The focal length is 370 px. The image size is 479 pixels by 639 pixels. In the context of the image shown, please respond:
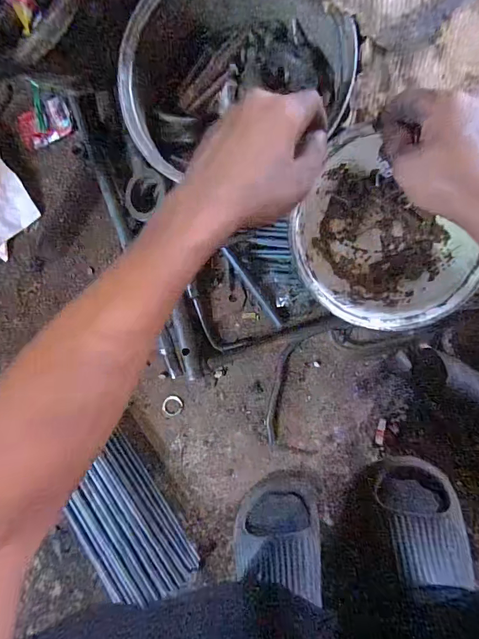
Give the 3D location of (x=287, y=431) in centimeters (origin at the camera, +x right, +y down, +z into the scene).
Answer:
(6.5, 15.4, 51.1)

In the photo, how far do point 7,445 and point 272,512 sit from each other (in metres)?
0.379

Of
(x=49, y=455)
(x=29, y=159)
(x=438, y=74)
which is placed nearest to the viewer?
(x=49, y=455)

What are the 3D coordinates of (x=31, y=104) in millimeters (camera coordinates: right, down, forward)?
(-320, -331, 573)

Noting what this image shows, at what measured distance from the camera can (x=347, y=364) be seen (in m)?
0.510

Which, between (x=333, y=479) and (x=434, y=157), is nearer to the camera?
(x=434, y=157)

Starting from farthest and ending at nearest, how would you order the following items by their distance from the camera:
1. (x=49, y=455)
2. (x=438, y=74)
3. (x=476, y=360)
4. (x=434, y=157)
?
(x=476, y=360) > (x=438, y=74) > (x=434, y=157) > (x=49, y=455)

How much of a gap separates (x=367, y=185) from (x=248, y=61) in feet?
0.661

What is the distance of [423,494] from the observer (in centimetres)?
45.8

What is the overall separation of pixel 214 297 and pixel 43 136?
1.203 ft

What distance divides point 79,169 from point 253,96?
0.406 m

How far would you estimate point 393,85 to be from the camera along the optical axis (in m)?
0.388

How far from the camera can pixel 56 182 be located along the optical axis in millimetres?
574

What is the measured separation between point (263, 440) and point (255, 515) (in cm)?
9.3

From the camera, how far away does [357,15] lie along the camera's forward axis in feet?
1.122

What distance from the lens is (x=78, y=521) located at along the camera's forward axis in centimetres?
49.1

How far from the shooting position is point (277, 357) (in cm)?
51.6

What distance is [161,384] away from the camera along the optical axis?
53.8 centimetres

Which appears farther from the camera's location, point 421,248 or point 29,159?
point 29,159

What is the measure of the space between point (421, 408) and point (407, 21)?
0.436 m

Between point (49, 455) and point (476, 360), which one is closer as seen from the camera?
point (49, 455)

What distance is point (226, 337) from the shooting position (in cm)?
53.6

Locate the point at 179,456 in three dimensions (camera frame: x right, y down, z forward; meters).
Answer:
(-0.086, 0.195, 0.530)
